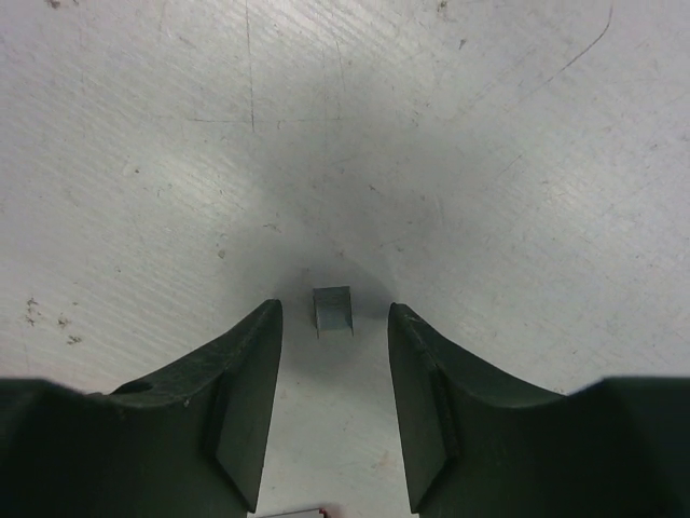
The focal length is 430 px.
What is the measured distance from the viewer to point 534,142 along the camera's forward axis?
0.437 feet

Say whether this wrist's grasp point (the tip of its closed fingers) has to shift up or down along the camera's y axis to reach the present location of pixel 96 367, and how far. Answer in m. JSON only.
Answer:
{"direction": "down", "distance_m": 0.022}

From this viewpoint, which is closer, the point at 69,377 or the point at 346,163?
the point at 346,163

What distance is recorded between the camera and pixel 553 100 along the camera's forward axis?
129 millimetres

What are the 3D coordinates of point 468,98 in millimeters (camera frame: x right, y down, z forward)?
(38, -48, 128)

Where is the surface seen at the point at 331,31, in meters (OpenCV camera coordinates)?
(-0.003, -0.064, 0.120)

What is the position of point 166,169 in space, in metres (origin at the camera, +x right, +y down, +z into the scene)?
(-0.055, -0.027, 0.132)

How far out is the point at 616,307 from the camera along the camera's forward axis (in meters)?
0.156

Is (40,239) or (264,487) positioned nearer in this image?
(40,239)

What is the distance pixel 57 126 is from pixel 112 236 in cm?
3.6

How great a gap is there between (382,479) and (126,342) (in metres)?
0.120

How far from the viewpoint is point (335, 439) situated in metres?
0.174

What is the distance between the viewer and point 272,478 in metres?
0.180

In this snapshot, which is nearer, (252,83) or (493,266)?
(252,83)

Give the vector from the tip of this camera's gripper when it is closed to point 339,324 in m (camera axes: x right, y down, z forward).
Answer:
(0.002, 0.005, 0.004)

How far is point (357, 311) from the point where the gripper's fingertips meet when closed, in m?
0.009

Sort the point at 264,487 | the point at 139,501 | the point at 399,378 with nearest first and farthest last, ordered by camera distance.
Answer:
the point at 139,501 < the point at 399,378 < the point at 264,487

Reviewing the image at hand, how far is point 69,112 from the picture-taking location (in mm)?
125

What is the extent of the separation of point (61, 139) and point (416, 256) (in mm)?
117

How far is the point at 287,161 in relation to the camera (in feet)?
0.435

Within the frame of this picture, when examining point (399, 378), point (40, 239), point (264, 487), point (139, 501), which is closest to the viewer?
point (139, 501)

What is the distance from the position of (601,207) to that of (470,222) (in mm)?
44

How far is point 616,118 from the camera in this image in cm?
13.1

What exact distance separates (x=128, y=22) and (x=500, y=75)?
10.8 cm

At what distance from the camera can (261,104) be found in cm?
12.6

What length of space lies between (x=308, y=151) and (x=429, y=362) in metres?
0.075

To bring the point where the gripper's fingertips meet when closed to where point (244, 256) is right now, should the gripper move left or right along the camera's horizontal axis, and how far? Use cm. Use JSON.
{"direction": "left", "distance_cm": 3.0}
